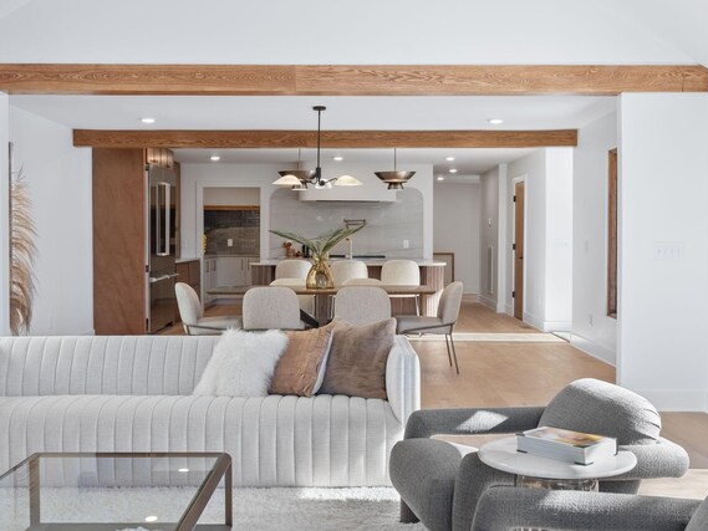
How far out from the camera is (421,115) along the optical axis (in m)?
7.46

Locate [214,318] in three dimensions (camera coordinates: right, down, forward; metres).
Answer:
(-1.17, 0.45, 6.60)

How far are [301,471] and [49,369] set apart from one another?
58.8 inches

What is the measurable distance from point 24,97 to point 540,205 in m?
6.26

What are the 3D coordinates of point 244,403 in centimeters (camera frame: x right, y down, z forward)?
(-51, 64, 363)

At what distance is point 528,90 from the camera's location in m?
5.35

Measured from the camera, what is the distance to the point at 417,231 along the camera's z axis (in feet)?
41.0

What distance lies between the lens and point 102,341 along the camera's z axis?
4136mm

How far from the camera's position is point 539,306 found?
10.2 m

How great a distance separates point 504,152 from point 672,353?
5400mm

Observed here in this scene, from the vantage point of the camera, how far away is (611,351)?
7.41m

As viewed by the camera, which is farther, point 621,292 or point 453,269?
point 453,269

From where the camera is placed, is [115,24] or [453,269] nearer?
[115,24]

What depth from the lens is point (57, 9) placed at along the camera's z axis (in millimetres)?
5310

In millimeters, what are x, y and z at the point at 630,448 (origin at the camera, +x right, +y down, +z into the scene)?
(837, 554, 2371)

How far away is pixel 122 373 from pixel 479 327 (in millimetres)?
6927

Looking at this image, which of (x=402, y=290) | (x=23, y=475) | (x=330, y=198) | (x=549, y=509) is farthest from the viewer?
(x=330, y=198)

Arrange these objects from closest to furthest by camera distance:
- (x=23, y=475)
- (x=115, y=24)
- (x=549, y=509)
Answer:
(x=549, y=509) < (x=23, y=475) < (x=115, y=24)

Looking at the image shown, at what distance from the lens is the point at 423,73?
210 inches

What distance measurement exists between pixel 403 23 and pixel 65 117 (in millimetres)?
3926

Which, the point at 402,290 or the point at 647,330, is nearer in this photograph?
the point at 647,330

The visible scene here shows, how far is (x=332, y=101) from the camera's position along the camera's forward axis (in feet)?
22.2

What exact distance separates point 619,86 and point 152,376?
11.9ft
